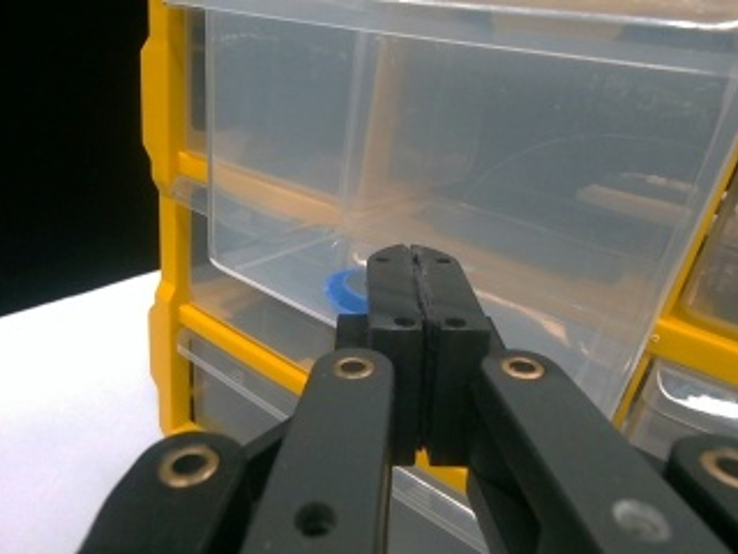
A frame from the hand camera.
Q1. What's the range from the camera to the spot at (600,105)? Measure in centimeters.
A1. 15.1 centimeters from the camera.

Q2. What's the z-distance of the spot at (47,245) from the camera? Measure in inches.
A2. The depth is 20.1 inches.

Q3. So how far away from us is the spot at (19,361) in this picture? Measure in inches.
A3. Approximately 16.4 inches.

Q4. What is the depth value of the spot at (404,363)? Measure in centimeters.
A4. Estimated at 8.6 centimeters.

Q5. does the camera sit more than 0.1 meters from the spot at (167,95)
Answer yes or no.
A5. Yes.

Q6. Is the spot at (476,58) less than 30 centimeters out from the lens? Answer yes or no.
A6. Yes.

